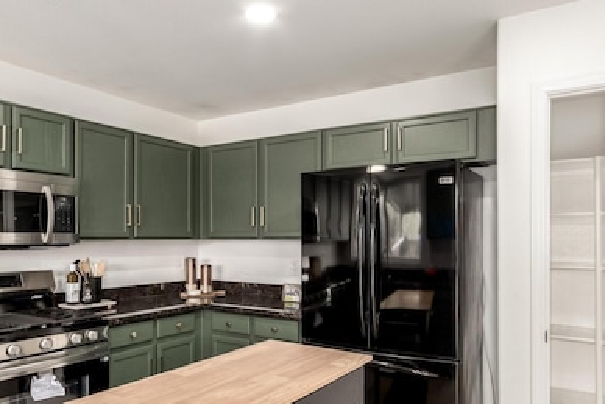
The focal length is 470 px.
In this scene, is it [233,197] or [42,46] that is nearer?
[42,46]

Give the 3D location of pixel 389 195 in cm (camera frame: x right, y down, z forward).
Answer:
(51, -3, 287)

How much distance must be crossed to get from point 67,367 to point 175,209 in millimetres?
1629

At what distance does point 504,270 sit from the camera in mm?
2590

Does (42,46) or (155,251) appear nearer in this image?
(42,46)

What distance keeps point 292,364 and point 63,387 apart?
1547 mm

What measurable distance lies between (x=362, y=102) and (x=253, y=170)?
103 centimetres

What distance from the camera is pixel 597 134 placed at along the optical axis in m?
3.14

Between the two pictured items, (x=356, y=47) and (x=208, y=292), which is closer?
(x=356, y=47)

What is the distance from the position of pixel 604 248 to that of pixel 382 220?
172 centimetres

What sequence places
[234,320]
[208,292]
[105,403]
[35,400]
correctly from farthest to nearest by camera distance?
[208,292] > [234,320] > [35,400] > [105,403]

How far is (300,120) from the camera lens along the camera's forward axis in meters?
4.14

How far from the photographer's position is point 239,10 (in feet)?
8.16

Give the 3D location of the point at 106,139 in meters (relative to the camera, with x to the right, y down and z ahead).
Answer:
(-1.42, -0.45, 3.40)

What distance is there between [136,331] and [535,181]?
2559mm

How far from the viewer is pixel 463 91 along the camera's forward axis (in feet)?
11.3

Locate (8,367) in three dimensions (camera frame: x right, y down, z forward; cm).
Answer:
(-151, 85, 228)

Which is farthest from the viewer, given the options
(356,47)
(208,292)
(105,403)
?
(208,292)

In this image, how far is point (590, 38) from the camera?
2.47 metres

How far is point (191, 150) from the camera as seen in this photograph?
4.14 metres

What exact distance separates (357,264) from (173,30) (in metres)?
1.72

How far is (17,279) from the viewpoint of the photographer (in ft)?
9.80

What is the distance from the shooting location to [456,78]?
3477 millimetres
